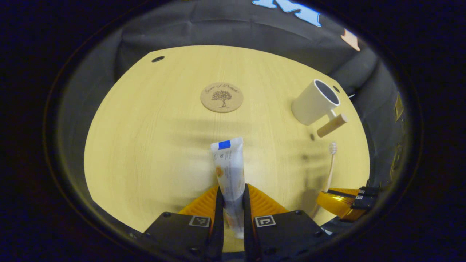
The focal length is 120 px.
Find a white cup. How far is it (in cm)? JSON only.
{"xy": [316, 102], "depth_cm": 19.1}
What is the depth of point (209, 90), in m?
0.255
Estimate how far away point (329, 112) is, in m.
0.184
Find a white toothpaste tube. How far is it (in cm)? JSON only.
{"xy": [232, 172], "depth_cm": 10.8}
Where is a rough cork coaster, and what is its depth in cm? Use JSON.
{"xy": [220, 95], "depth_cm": 25.2}
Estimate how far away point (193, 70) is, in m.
0.285
